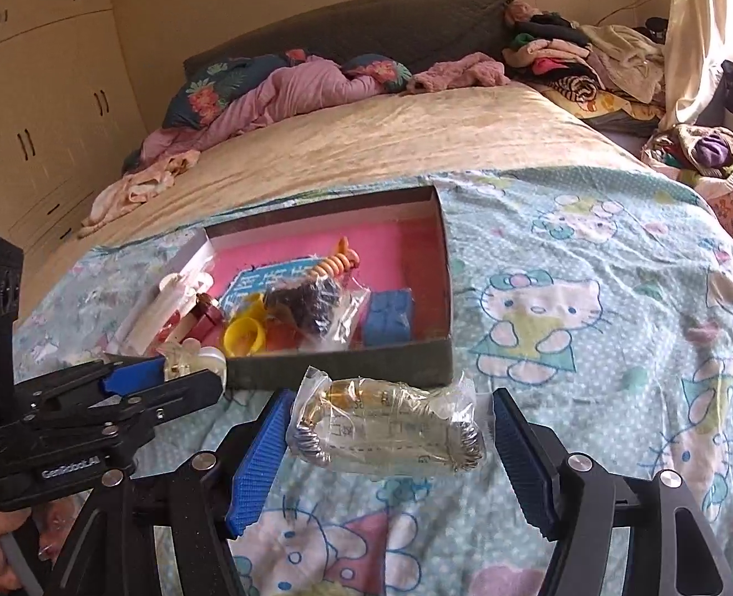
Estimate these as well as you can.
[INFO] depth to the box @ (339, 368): 194mm
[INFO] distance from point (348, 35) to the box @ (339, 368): 2040mm
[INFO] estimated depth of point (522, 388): 180mm
